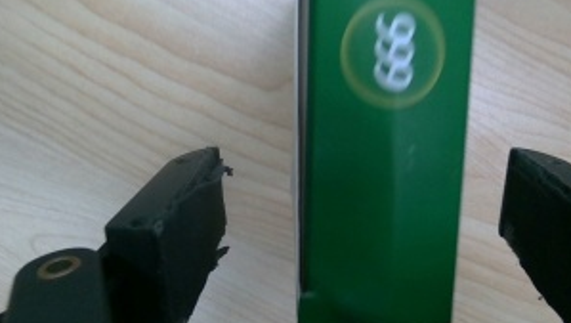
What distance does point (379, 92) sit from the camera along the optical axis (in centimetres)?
6.3

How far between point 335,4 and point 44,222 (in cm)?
19.9

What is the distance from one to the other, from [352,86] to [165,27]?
15.8 cm

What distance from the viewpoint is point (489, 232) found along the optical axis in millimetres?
213

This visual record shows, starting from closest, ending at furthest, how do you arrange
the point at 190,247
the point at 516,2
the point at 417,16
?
the point at 417,16 → the point at 190,247 → the point at 516,2

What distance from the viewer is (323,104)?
66mm

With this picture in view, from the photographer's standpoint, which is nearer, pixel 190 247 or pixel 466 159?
pixel 190 247

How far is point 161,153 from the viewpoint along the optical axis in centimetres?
20.7

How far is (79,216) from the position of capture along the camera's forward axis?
21.0 centimetres

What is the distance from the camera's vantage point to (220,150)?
20.6cm

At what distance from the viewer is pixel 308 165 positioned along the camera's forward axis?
2.73 inches

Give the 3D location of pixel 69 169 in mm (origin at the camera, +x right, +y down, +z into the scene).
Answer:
(-101, 3, 207)

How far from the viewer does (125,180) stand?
0.208m

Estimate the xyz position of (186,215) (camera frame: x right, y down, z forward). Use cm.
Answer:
(-1.8, 1.0, 7.9)

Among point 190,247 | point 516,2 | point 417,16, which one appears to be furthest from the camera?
point 516,2

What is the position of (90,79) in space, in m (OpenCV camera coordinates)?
(-0.090, -0.038, 0.201)

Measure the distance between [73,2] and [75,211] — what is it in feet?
0.318

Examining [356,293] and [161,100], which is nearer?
[356,293]

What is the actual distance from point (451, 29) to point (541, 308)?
22.3 cm

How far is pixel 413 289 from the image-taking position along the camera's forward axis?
69 mm

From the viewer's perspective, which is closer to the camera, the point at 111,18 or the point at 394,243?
the point at 394,243

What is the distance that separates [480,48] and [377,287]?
174 mm

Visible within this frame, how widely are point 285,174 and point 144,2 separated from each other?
0.340 ft
